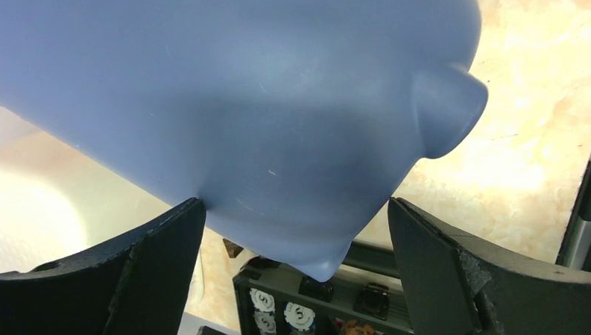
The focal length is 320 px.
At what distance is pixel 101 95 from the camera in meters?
0.133

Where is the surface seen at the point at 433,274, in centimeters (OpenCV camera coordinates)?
(4.4, 3.4, 10.2)

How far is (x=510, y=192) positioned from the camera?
0.283 meters

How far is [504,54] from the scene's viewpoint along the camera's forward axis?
247 mm

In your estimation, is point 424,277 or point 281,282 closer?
point 424,277

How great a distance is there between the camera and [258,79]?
0.110m

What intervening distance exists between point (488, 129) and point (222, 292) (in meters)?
0.436

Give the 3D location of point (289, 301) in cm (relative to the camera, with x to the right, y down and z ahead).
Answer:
(-0.7, 15.3, 36.9)

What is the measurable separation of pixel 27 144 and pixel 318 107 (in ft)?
1.538

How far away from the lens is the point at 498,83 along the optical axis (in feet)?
0.841

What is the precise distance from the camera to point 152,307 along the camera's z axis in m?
0.095

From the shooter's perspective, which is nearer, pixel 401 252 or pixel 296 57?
pixel 296 57

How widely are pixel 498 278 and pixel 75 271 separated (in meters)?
0.089

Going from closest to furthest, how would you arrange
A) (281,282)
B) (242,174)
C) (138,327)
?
(138,327), (242,174), (281,282)

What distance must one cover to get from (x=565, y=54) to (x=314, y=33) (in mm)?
234

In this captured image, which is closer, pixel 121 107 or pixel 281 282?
pixel 121 107

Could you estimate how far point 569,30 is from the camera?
0.227 meters

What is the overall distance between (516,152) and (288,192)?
23.6cm

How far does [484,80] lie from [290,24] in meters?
0.222

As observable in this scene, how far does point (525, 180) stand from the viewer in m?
0.274

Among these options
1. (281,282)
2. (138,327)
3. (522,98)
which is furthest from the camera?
(281,282)

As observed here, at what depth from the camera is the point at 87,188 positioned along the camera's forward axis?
360mm

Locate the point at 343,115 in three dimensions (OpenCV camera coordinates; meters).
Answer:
(0.017, -0.018, 0.113)
